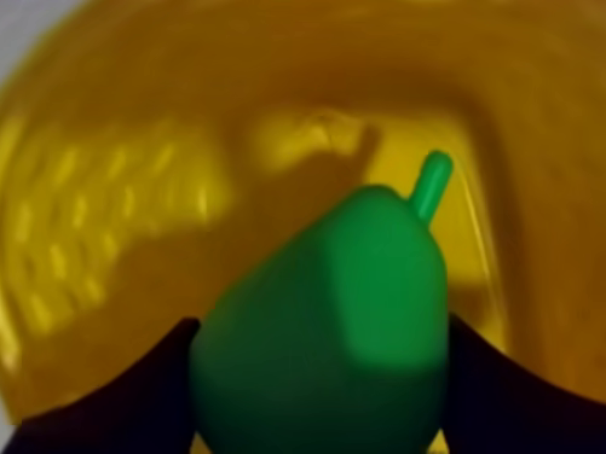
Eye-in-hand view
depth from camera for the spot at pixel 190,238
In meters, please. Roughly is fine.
0.19 m

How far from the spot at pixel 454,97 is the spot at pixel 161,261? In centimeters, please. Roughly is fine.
14 cm

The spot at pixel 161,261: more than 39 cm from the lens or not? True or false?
false

